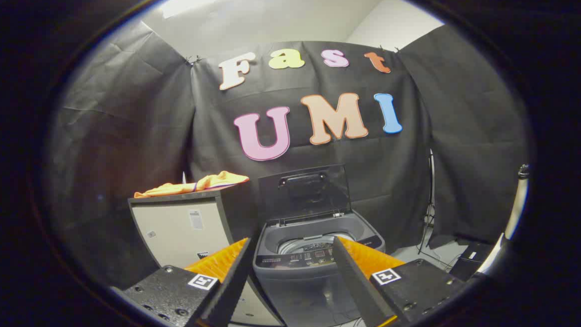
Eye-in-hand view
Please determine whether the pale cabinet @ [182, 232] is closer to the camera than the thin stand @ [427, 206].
Yes

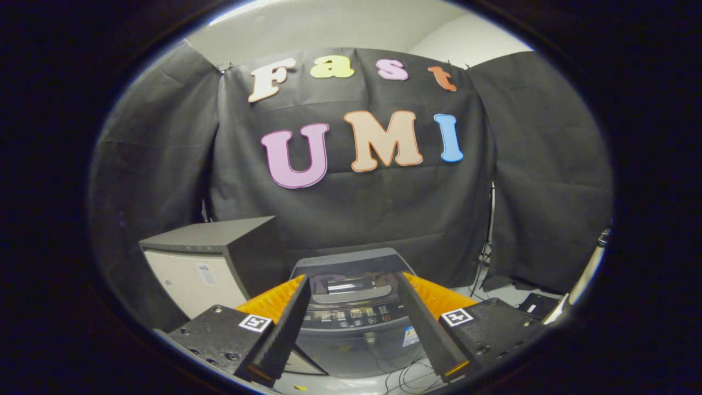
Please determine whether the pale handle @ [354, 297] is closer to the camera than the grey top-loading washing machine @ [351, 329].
No

